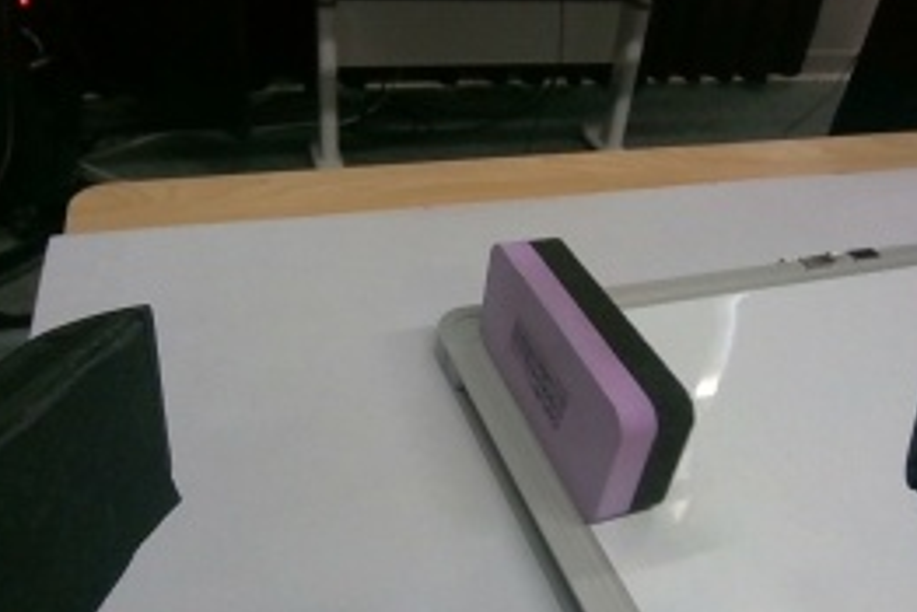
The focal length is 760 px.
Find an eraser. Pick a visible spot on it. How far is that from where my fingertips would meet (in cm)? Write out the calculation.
Where the fingertips would meet: at (530, 358), depth: about 11.4 cm
Eraser: at (596, 389), depth: about 23.7 cm
Forward = object depth - fingertip depth = 23.7 - 11.4 = 12.3 cm
Right of the fingertips: about 3.1 cm
Down from the fingertips: about 1.8 cm
Total distance = sqrt(forward^2 + right^2 + down^2) = sqrt(12.3^2 + 3.1^2 + 1.8^2) = 12.8 cm
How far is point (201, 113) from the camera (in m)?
1.743
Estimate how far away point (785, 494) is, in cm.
27.4
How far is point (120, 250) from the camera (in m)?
0.380
